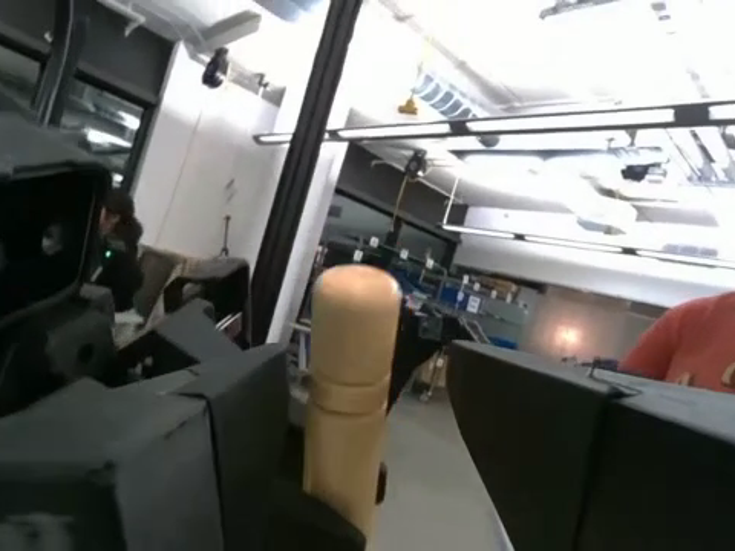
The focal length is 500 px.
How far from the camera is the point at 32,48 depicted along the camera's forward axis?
4020 millimetres

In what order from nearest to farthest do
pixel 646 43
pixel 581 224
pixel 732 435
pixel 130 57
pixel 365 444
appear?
pixel 732 435
pixel 365 444
pixel 646 43
pixel 130 57
pixel 581 224

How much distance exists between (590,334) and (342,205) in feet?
9.447

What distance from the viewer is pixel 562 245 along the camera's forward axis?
17.718ft

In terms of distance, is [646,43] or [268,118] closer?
[646,43]

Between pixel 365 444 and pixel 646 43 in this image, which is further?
pixel 646 43

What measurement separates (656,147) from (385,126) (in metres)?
1.937

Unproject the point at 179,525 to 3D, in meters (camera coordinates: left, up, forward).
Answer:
(0.021, -0.028, 0.053)

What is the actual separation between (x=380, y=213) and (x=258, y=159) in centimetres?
148.9

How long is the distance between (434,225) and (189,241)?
2.723 m

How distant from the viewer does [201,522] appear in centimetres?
5.9

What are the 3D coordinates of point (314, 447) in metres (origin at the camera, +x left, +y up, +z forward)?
(0.012, -0.038, 0.108)

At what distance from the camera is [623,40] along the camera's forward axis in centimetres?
276.2

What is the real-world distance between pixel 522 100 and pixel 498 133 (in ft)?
3.268

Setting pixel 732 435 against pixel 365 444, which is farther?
pixel 365 444

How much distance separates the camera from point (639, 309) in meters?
5.015

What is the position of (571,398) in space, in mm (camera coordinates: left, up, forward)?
(-28, -17, 71)

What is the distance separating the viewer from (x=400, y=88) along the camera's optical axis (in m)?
3.634

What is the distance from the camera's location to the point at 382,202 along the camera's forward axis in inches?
220.87

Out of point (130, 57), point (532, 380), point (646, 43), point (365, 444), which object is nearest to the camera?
point (532, 380)

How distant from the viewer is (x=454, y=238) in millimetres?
5856

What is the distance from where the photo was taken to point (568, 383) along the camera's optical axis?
0.237ft

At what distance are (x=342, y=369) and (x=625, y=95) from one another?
3731mm
